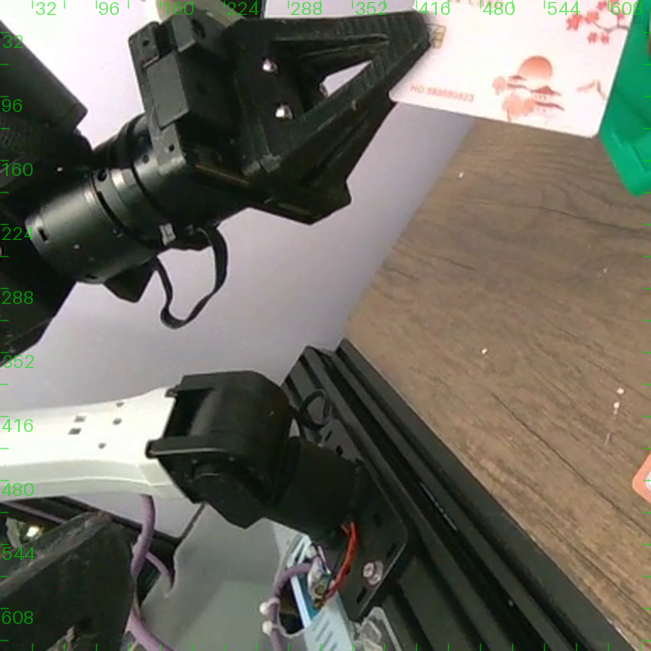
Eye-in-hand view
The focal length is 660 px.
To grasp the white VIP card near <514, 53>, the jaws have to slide right.
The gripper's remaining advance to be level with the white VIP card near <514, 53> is 191mm.
